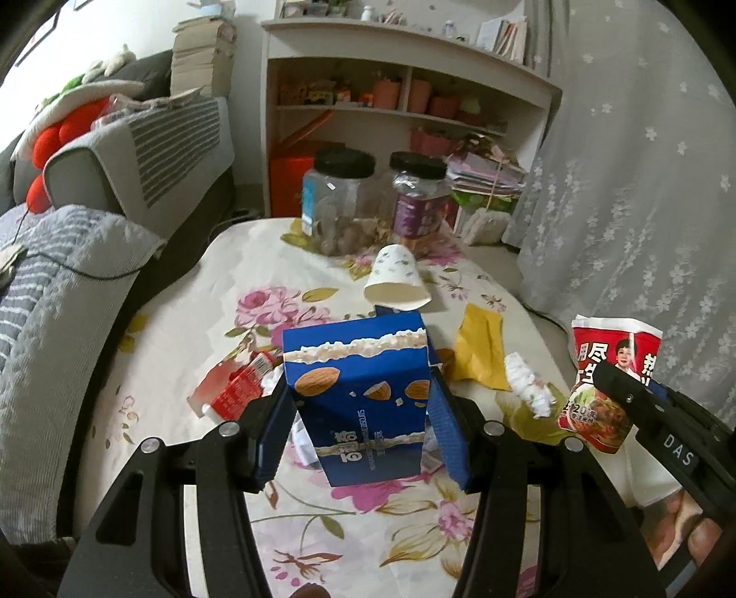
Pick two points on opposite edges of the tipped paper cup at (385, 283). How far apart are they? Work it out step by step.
Actual size ≈ 7.7 cm
Opposite edges: (363, 293), (417, 270)
Size in the image = √((417 - 363)² + (293 - 270)²) = 59 px
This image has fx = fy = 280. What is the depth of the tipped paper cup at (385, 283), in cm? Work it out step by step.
Distance from the camera = focal length × actual size / size in the image = 280 × 7.7 / 59 = 36.5 cm
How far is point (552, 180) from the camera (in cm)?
69.5
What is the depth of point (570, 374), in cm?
60.9
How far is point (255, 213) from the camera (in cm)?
101.2
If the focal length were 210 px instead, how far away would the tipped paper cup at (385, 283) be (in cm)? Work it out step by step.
Distance from the camera = focal length × actual size / size in the image = 210 × 7.7 / 59 = 27.4 cm
